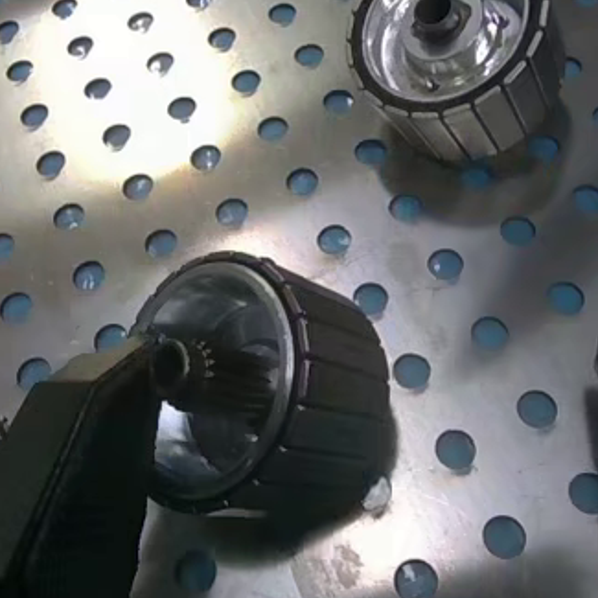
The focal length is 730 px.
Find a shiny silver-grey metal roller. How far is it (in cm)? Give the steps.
Pixel: (457, 54)
Opposite edges: (367, 93), (548, 2)
Apparent size = sqrt((548 - 367)^2 + (93 - 2)^2) = 203 px
True size: about 3.2 cm
Depth = focal length * true size / apparent size = 730 * 3.2 / 203 = 11.5 cm
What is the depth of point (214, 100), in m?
0.15
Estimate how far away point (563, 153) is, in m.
0.13
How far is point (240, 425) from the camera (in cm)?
9.3
